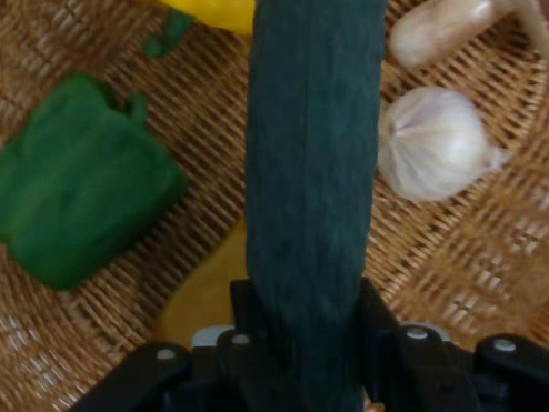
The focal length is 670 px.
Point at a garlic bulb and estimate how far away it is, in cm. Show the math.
Location: (436, 151)
Endpoints: (400, 98), (460, 190)
Apparent size = sqrt((460 - 400)**2 + (190 - 98)**2) = 110 px
Real size ~ 4.7 cm
Depth = focal length * real size / apparent size = 670 * 4.7 / 110 = 28.6 cm
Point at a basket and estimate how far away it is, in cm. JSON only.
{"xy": [7, 351], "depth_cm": 30.3}
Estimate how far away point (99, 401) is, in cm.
12.6
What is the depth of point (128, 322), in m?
0.321
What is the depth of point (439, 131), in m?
0.275
